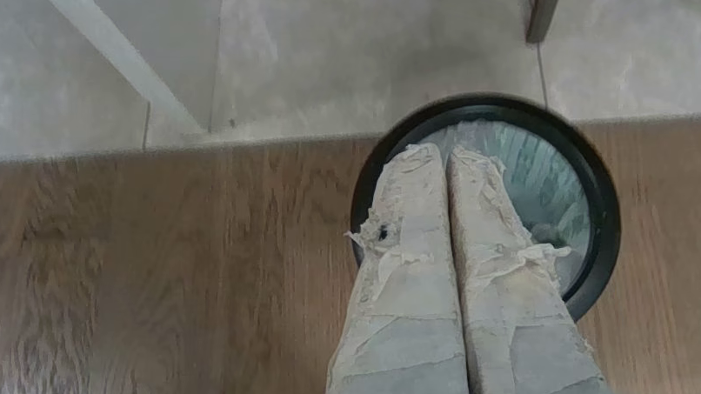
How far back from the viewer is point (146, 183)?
33.65 inches

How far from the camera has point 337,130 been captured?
839mm

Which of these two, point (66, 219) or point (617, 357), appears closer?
point (617, 357)

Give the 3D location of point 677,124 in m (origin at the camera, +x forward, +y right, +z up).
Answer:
(0.770, 0.470, 0.104)

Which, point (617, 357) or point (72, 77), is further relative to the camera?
point (72, 77)

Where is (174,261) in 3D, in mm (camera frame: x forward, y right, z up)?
(807, -244, -90)

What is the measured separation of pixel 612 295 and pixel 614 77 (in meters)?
0.33

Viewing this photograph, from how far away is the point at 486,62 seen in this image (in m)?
0.84

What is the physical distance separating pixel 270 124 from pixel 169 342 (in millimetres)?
338

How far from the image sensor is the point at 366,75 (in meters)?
0.86

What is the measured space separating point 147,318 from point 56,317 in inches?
5.10

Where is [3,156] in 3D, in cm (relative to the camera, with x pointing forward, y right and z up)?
(90.7, -53.3, 6.2)

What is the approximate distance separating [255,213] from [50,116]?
0.38 meters

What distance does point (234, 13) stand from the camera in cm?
93.9

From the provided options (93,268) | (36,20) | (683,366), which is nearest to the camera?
(683,366)

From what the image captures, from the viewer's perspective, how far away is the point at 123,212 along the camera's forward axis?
0.84 m

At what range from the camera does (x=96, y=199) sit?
2.816ft

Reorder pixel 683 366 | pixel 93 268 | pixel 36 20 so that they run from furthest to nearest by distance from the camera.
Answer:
pixel 36 20
pixel 93 268
pixel 683 366

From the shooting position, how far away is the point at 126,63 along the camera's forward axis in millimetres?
680

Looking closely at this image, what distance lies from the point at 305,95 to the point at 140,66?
0.26 meters

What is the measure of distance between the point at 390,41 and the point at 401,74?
0.208ft

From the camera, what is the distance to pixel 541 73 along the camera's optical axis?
82.6 cm
